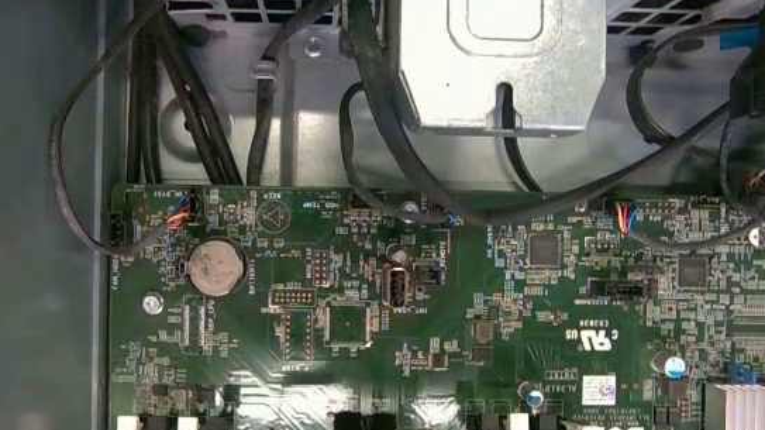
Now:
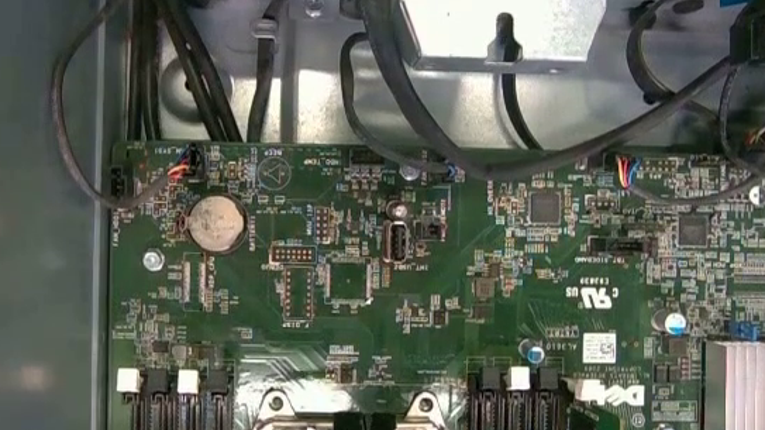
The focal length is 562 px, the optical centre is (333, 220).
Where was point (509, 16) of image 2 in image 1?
[508, 85]
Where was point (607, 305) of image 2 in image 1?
[607, 347]
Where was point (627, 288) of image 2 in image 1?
[627, 330]
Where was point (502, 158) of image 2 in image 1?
[501, 202]
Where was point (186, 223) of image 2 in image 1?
[186, 268]
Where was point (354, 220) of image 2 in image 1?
[353, 263]
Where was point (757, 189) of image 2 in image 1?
[756, 231]
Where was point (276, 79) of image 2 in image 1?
[276, 119]
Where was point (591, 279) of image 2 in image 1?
[590, 322]
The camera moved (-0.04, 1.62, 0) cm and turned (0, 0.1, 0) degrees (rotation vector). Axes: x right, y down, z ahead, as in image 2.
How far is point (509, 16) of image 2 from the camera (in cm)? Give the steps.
Match in image 1: (508, 85)
Lens distortion: small
Corrected for the turn = (508, 85) rotated by (0, -0.1, 0) degrees = (507, 85)
Parallax in y = 85 − 16 = 69 px
Pixels from centre = 85 − 220 = -135 px
Depth = (focal length × move down − pixels from centre × move ahead) ÷ parallax = (562 × 1.62 − (-135) × 0) ÷ 69 = (910.44 − 0) ÷ 69 = 910.44 ÷ 69 = 13.2 cm
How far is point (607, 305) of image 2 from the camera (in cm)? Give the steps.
Match in image 1: (607, 347)
Lens distortion: small
Corrected for the turn = (607, 347) rotated by (0, -0.1, 0) degrees = (606, 347)
Parallax in y = 347 − 305 = 42 px
Pixels from centre = 347 − 220 = 127 px
Depth = (focal length × move down − pixels from centre × move ahead) ÷ parallax = (562 × 1.62 − 127 × 0) ÷ 42 = (910.44 − 0) ÷ 42 = 910.44 ÷ 42 = 21.7 cm
